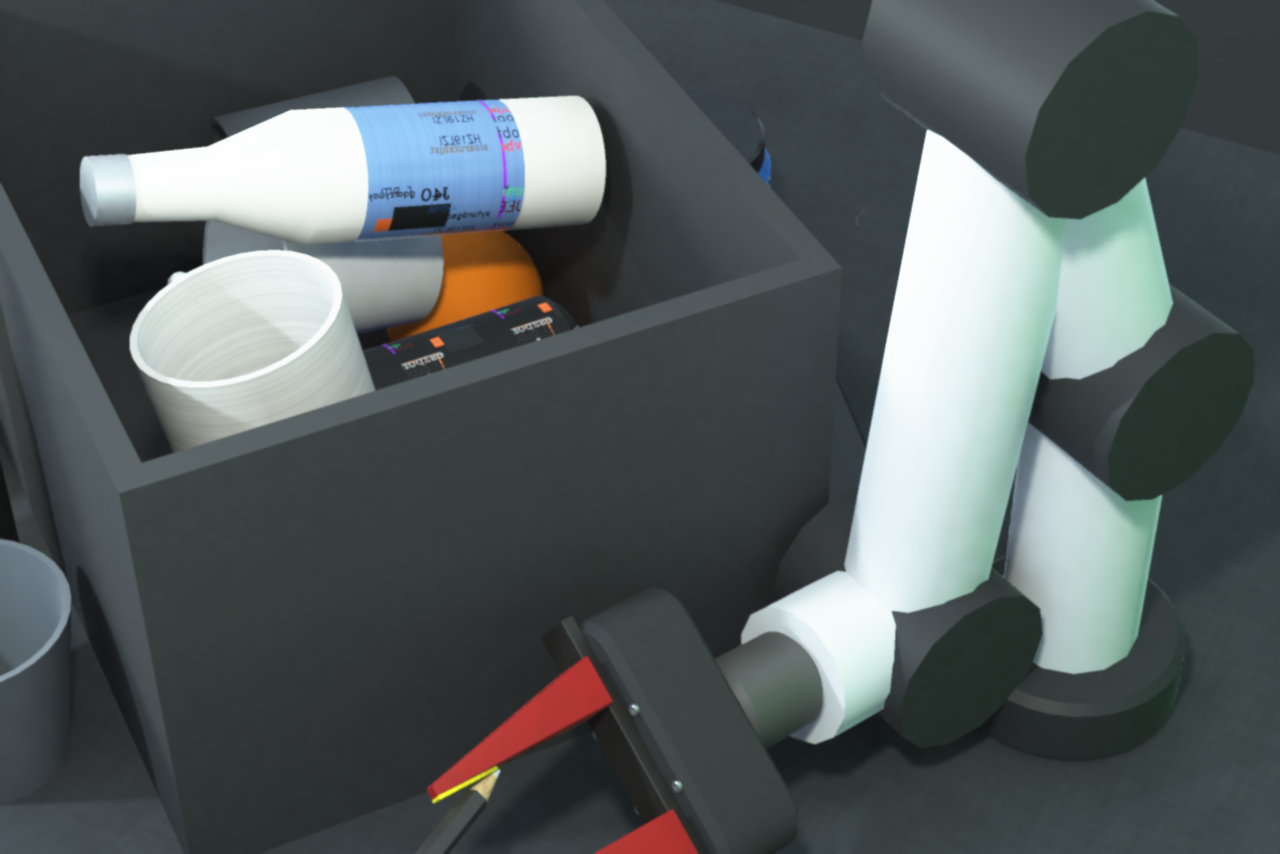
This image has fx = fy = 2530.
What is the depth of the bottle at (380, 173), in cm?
113.2
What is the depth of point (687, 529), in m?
1.069
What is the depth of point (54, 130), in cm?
127.1
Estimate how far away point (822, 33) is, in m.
1.549
